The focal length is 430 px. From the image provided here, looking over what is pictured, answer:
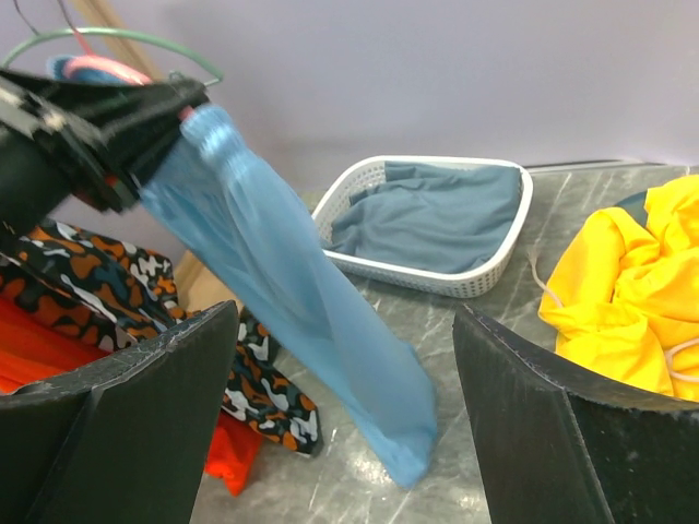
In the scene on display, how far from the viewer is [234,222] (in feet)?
0.978

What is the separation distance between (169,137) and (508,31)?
52.8 centimetres

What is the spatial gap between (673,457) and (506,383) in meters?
0.045

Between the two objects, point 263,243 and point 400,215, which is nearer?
point 263,243

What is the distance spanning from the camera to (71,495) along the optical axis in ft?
0.222

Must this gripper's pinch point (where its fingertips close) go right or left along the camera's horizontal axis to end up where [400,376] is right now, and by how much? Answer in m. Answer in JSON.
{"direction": "right", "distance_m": 0.047}

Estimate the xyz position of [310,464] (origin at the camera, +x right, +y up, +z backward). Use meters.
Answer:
(-0.064, -0.275, -0.574)

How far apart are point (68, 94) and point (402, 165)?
1.906 ft

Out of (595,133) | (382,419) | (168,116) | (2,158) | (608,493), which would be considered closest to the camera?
(608,493)

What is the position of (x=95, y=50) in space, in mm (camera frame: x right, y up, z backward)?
(-393, 313, -635)

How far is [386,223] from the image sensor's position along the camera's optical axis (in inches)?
30.12

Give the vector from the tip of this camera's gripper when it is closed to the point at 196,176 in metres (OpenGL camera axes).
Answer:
(-0.106, 0.076, -0.145)

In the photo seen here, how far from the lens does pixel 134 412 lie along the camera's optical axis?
83mm

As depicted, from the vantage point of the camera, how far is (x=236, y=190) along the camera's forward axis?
0.275 metres

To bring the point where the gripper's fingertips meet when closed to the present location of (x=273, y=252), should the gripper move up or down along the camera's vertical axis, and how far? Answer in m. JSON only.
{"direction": "up", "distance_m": 0.023}

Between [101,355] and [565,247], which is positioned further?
[565,247]

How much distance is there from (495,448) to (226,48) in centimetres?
82.5

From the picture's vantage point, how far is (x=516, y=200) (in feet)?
2.096

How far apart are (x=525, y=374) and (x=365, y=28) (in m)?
0.690

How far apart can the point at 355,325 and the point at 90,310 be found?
0.285 metres

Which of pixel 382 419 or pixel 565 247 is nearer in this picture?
pixel 382 419

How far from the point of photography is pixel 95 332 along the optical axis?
0.449m

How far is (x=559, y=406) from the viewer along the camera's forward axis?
69mm

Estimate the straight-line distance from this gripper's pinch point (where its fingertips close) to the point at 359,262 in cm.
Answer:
50.2

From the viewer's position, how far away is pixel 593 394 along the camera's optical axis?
0.234 feet

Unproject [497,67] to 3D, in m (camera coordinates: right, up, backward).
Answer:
(0.213, 0.294, -0.650)

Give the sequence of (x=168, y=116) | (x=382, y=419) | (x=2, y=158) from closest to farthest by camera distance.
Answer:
(x=2, y=158)
(x=168, y=116)
(x=382, y=419)
